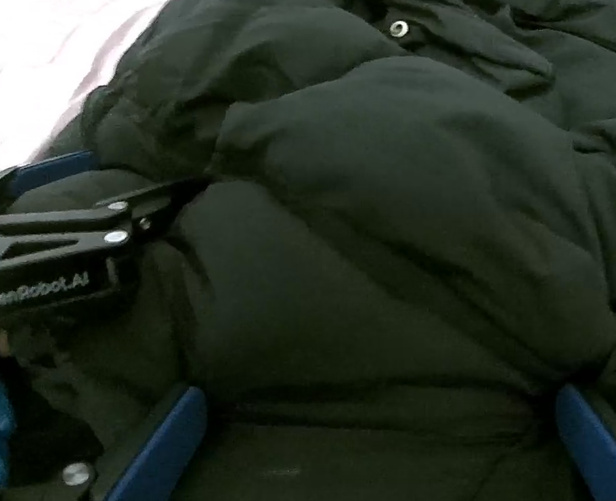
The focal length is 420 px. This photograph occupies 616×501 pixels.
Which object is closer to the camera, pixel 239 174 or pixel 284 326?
pixel 284 326

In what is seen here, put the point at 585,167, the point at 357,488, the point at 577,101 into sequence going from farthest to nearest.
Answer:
the point at 577,101, the point at 585,167, the point at 357,488

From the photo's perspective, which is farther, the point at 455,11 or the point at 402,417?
the point at 455,11

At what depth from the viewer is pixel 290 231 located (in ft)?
0.379

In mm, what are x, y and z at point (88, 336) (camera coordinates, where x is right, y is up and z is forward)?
(-76, -28, 126)

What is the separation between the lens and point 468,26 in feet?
0.580

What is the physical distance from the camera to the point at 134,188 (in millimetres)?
172

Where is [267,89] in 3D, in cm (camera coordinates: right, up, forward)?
(-1.8, 6.3, 15.6)

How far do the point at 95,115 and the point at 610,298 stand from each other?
0.246 metres

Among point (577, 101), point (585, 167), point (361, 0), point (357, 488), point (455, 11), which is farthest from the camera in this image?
point (361, 0)

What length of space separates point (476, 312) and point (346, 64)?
0.104 m

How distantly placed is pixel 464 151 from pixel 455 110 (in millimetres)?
14

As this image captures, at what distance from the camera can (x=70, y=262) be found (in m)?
0.114

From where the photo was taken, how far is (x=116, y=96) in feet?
0.650

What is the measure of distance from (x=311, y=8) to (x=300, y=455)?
0.570 feet

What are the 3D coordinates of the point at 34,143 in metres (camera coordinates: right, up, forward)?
(-0.241, 0.091, 0.295)

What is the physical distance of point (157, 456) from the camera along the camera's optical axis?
84 mm

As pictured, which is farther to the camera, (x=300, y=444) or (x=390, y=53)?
(x=390, y=53)

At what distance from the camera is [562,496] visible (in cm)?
7.8

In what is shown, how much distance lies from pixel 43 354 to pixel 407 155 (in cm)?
13.8

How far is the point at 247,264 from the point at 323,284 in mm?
22

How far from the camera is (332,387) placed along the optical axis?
0.104 metres

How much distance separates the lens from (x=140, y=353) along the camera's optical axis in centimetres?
12.3
